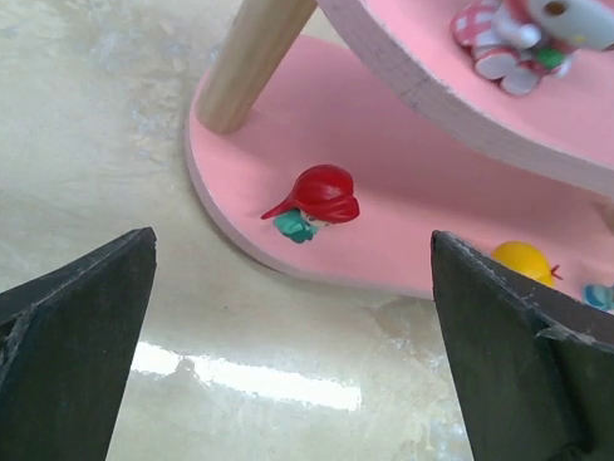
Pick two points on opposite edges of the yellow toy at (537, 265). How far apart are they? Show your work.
Actual size ~ 3.8 cm
Edge pixels: (499, 246), (559, 276)
Size in the image = sqrt((559 - 499)**2 + (276 - 246)**2) = 67 px
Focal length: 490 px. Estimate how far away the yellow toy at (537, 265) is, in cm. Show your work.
Depth = focal length * actual size / size in the image = 490 * 3.8 / 67 = 27.8 cm
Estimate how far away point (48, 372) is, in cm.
8.6
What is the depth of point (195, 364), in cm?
25.7
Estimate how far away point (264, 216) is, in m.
0.276
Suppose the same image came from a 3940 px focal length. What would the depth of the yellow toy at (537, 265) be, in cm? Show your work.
Depth = focal length * actual size / size in the image = 3940 * 3.8 / 67 = 223.5 cm
